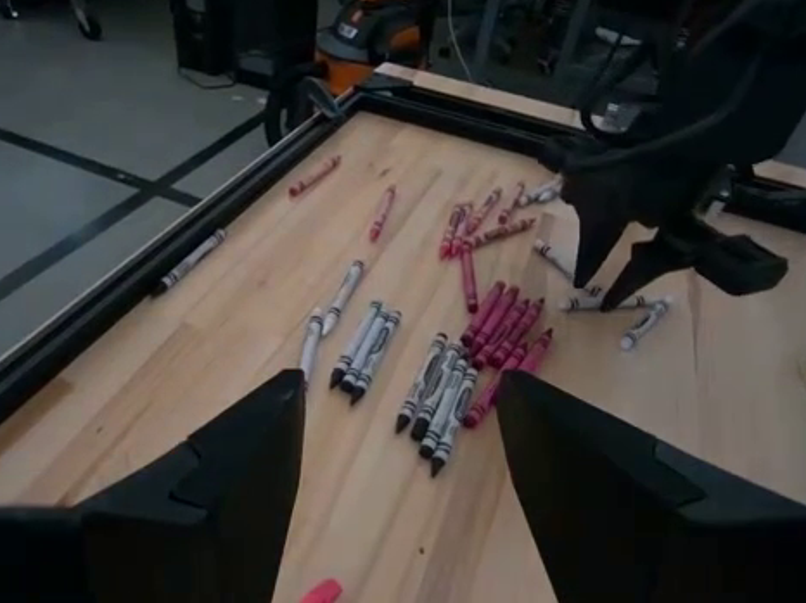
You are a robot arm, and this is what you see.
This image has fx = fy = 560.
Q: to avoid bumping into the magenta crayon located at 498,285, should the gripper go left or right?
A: Left
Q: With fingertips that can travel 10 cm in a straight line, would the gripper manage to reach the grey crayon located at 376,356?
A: Nope
